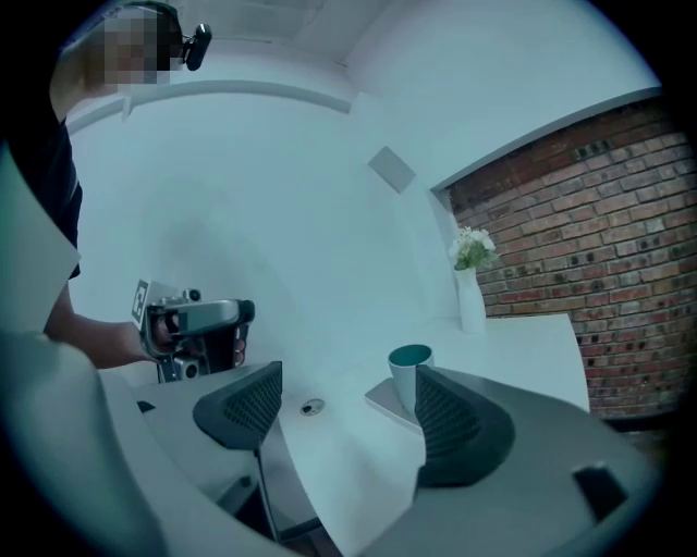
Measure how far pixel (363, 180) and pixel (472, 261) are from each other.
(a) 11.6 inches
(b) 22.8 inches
(b) 22.8 inches
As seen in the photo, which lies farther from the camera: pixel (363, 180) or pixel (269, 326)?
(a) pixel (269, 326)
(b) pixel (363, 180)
(b) pixel (363, 180)
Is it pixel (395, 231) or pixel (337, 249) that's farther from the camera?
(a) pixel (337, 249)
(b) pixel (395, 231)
(b) pixel (395, 231)
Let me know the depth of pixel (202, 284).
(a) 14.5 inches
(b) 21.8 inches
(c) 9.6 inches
(a) 14.5 inches
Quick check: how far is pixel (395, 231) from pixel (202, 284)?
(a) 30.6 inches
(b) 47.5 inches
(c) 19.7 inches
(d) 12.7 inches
(a) 30.6 inches
